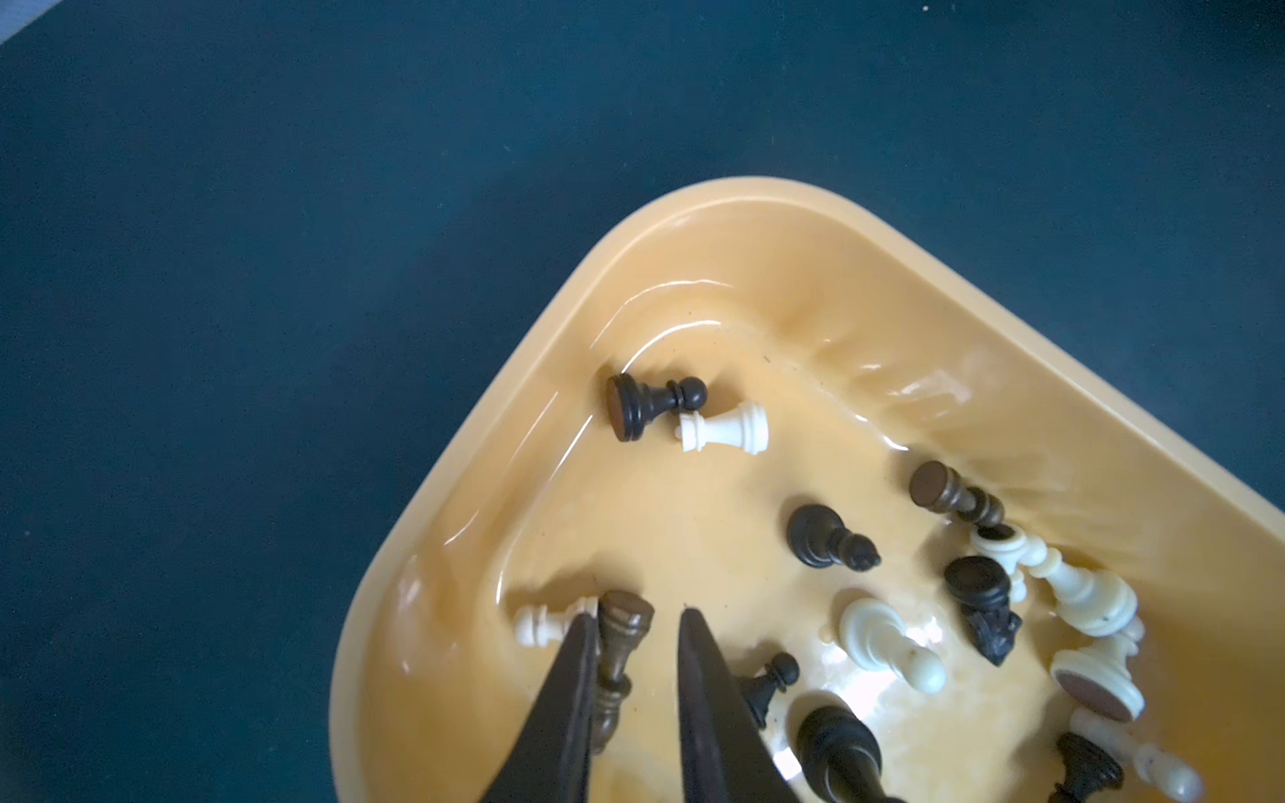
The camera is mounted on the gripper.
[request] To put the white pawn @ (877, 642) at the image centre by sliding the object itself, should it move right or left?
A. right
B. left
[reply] B
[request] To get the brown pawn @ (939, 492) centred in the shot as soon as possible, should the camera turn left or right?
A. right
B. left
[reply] A
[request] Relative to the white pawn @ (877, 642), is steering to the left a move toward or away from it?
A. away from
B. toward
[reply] A
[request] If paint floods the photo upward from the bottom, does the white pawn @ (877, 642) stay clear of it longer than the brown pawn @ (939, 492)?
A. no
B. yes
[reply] A
